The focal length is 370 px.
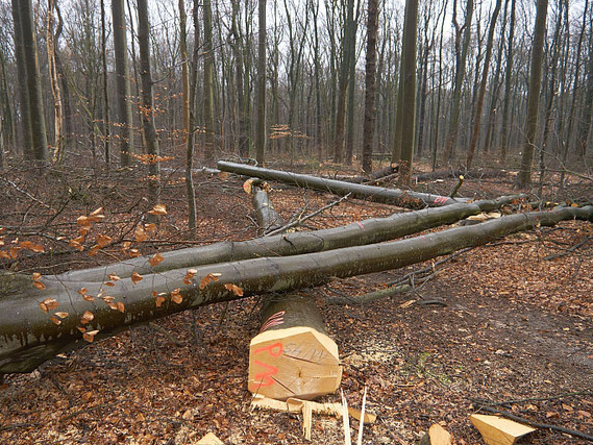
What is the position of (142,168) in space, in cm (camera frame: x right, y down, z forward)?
(-332, -117, 770)

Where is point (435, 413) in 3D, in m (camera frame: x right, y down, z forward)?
(0.97, 1.34, 2.63)

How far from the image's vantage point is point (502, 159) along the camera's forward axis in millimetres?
18332

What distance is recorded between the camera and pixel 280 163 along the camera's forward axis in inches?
613

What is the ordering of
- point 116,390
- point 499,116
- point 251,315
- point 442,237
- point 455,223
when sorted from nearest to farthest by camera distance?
point 116,390 < point 251,315 < point 442,237 < point 455,223 < point 499,116

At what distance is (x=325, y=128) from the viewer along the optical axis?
85.8 ft

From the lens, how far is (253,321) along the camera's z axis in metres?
3.85

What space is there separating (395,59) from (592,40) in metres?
11.7

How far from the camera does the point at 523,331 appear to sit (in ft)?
12.6

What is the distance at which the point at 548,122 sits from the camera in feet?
32.8

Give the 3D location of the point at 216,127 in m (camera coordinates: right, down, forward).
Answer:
(-5.42, -6.39, 24.36)

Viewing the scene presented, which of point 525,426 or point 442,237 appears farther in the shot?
point 442,237

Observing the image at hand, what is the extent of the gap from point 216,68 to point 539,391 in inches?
954

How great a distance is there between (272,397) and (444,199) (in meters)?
5.53

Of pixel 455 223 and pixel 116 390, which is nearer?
pixel 116 390

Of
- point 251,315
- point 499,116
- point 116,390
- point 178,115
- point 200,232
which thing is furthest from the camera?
point 499,116

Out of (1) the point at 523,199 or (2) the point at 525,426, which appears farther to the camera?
(1) the point at 523,199

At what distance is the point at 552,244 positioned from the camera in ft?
21.4

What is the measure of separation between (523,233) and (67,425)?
7694mm

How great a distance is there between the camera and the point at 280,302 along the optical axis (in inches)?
131

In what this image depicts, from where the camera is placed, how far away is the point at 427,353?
340cm

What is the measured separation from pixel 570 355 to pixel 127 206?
5.85 m

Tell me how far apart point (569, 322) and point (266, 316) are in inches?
130
